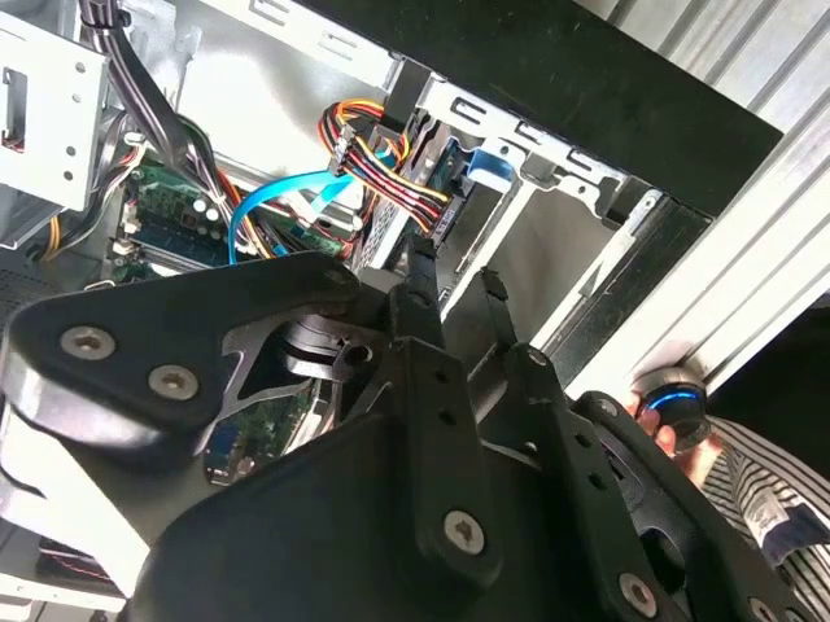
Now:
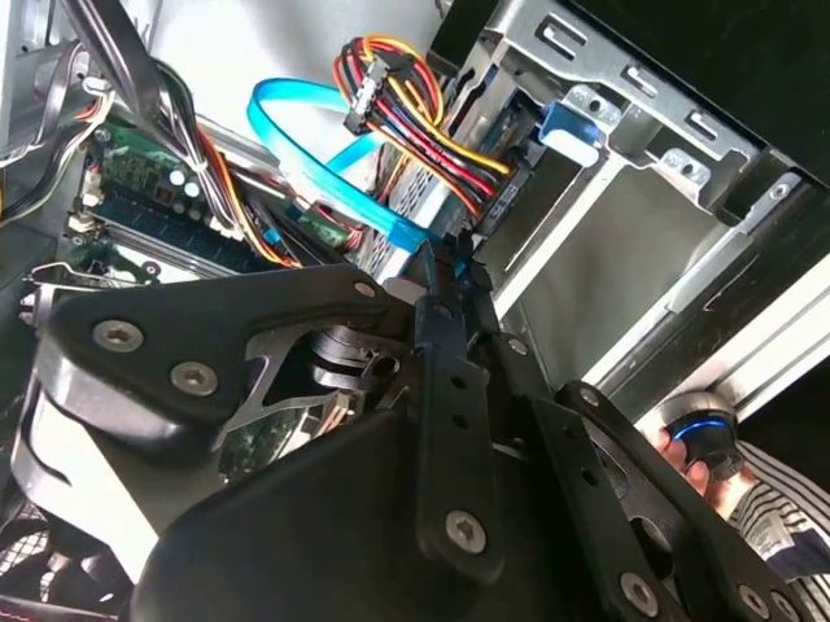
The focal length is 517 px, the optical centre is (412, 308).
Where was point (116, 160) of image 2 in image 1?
[148, 193]
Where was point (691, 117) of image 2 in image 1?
[571, 156]
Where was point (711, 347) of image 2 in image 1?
[616, 322]
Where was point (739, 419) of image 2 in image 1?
[708, 391]
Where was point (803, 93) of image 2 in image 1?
[643, 138]
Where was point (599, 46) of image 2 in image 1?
[496, 114]
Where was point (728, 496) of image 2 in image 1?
[700, 461]
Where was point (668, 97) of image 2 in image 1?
[551, 144]
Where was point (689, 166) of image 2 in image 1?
[582, 187]
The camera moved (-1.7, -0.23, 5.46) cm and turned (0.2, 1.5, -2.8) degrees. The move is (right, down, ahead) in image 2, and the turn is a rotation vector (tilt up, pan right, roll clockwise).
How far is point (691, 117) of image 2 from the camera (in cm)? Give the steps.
In image 1: (571, 156)
Lens distortion: small
Without the rotation = (571, 156) rotated by (-0.2, -1.5, 2.8) degrees = (563, 167)
Shift in x = 563 − 691 = -128 px
Pixels from centre = 563 − 412 = 151 px
Depth = (focal length × move right − pixels from centre × move ahead) / shift = (517 × (-1.7) − 151 × 5.46) / (-128) = (-878.9 − 824.46) / (-128) = -1703.36 / (-128) = 13.3 cm
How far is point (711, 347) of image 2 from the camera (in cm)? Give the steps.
In image 1: (616, 322)
Lens distortion: small
Without the rotation = (616, 322) rotated by (-0.2, -1.5, 2.8) degrees = (600, 333)
Shift in x = 600 − 711 = -111 px
Pixels from centre = 600 − 412 = 188 px
Depth = (focal length × move right − pixels from centre × move ahead) / shift = (517 × (-1.7) − 188 × 5.46) / (-111) = (-878.9 − 1026.48) / (-111) = -1905.38 / (-111) = 17.2 cm
